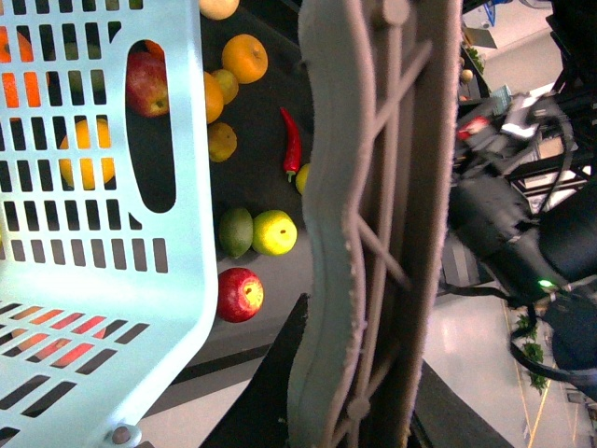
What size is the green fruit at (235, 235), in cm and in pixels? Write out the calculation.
Actual size ≈ 7.3 cm
Edge pixels: (235, 208), (235, 258)
Size in the image = 258 − 208 = 50 px
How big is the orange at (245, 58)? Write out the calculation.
Actual size ≈ 7.5 cm
Edge pixels: (229, 41), (262, 75)
Size in the image = √((262 − 229)² + (75 − 41)²) = 47 px
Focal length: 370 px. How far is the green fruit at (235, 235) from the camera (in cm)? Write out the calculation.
Depth = focal length × actual size ÷ size in the image = 370 × 7.3 ÷ 50 = 54.0 cm
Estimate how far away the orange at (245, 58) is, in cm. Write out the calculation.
Depth = focal length × actual size ÷ size in the image = 370 × 7.5 ÷ 47 = 59.0 cm
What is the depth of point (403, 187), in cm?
6.5
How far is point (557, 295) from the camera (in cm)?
26.5
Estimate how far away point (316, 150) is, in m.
0.066
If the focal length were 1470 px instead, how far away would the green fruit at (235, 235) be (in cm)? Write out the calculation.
Depth = focal length × actual size ÷ size in the image = 1470 × 7.3 ÷ 50 = 214.6 cm
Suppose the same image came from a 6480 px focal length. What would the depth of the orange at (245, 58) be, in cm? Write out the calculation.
Depth = focal length × actual size ÷ size in the image = 6480 × 7.5 ÷ 47 = 1034.0 cm
